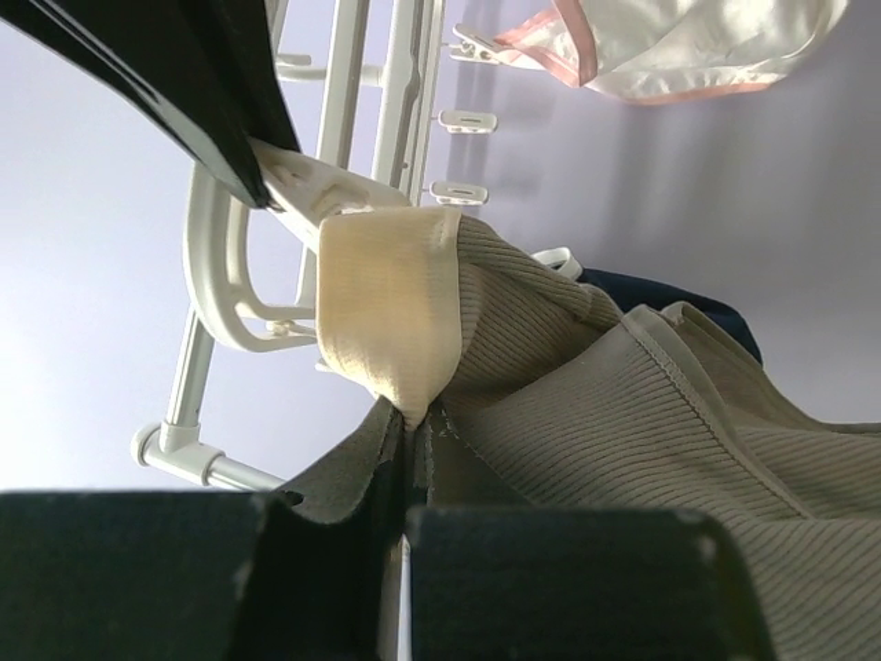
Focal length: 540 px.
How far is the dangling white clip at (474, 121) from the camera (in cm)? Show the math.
Real size ≈ 5.9 cm
Endpoints: (439, 121), (497, 121)
Size in pixels = 497 - 439 = 58 px
Depth = focal length × real size / size in pixels = 540 × 5.9 / 58 = 54.9 cm
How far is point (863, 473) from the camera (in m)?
0.136
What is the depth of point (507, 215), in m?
0.537
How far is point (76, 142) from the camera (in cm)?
61.3
